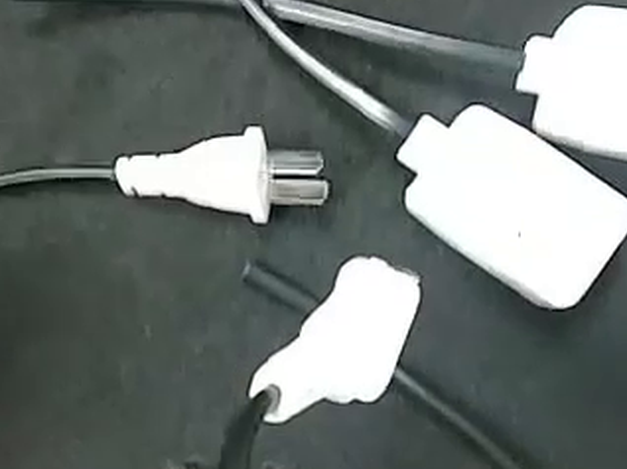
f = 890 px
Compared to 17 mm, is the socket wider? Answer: yes
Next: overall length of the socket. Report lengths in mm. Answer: 56
